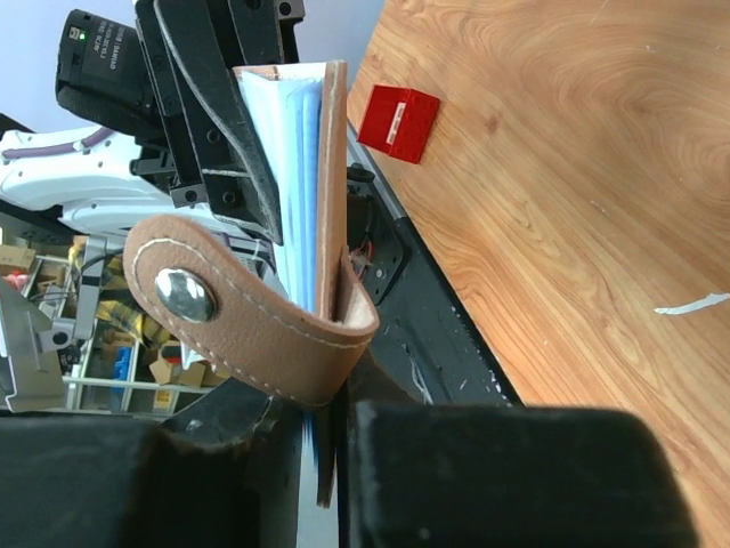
Q1. Depth of the spot at (437, 193) from the viewer? Answer in inches. Roughly is fine. Format: JSON
A1. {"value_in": 17}

Q2. From the camera, how far is the spot at (471, 311)? Answer in inches. Roughly is fine. Format: JSON
A2. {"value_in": 15}

Q3. Give me the range from the camera to the spot at (461, 82). Answer in inches. Roughly is fine. Format: JSON
A3. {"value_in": 17}

Q4. How far away does the spot at (418, 371) sit from the point where this was shot? Answer in inches. Roughly is fine. Format: JSON
A4. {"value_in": 16}

Q5. Say how far the spot at (461, 82) is from the spot at (375, 81). Answer in inches. Roughly is fine. Format: JSON
A5. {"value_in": 8}

Q6. Which sits further from the lens, the spot at (452, 133) or the spot at (615, 156)? Format: JSON
A6. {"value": "spot at (452, 133)"}

Q7. distance the spot at (452, 133) and the spot at (437, 193)
Answer in inches. Roughly is fine. Format: JSON
A7. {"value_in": 2}

